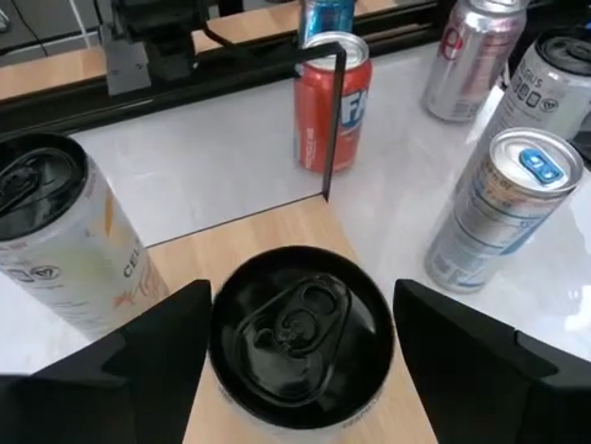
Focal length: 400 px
far object the black-topped can at x=302, y=328 vs the red can at x=315, y=82	red can
grip width for the black-topped can at x=302, y=328 (centimeters)	5.4
